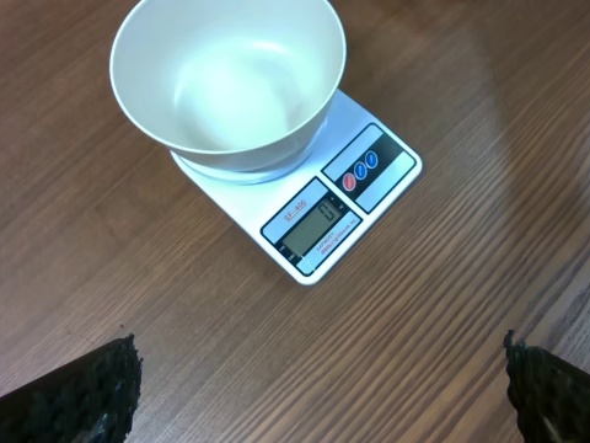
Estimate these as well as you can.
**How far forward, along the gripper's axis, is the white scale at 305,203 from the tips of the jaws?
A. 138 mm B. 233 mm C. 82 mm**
B

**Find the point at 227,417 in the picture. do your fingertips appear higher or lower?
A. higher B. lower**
A

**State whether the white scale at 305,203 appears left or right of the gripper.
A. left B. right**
A

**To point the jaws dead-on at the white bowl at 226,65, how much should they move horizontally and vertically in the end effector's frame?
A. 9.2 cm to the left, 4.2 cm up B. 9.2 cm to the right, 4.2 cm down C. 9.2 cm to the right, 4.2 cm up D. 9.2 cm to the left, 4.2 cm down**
A

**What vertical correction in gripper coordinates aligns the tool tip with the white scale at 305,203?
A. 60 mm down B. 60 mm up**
A

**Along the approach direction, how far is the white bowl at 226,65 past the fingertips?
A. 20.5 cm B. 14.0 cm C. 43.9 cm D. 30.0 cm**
D

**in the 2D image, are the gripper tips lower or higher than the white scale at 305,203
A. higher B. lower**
B

